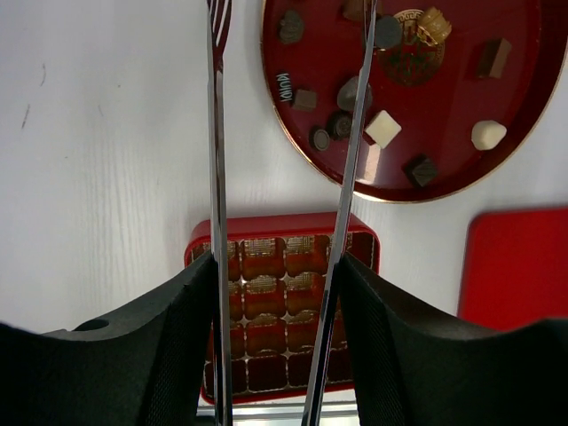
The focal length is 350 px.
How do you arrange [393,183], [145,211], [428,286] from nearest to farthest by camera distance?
[145,211]
[393,183]
[428,286]

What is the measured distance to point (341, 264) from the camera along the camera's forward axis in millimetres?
132

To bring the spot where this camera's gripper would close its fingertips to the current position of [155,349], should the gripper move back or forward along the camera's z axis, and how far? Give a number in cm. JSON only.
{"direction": "back", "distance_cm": 8.0}

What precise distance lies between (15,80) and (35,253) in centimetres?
16.3

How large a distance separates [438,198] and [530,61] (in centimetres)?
16.9

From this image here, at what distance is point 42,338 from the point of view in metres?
0.04

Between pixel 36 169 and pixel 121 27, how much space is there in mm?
154

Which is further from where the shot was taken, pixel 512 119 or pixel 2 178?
pixel 512 119

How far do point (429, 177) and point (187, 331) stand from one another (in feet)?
1.08

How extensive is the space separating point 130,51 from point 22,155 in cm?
14.0

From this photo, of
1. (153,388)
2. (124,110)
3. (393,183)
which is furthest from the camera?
(393,183)

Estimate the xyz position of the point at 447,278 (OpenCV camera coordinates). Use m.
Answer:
(0.197, 0.076, 0.419)

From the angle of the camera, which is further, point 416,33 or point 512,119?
point 512,119

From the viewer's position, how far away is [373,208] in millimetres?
382

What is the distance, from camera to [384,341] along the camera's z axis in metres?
0.08

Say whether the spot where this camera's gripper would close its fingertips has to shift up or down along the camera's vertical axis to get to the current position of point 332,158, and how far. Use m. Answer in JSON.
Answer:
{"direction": "up", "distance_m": 0.076}

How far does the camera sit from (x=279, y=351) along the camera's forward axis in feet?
1.18

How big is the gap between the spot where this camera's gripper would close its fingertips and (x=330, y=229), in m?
0.18

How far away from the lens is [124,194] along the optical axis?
343 mm

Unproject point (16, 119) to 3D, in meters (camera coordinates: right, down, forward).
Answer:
(-0.243, -0.086, 0.312)

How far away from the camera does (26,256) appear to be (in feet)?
1.14

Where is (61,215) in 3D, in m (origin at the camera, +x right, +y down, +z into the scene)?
(-0.220, 0.000, 0.340)

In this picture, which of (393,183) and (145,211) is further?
(393,183)

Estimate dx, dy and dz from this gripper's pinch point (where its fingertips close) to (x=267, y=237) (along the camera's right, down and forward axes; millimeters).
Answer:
(-12, 2, 163)

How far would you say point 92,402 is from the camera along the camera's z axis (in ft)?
0.17

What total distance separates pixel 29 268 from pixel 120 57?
0.23m

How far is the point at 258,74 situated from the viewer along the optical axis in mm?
330
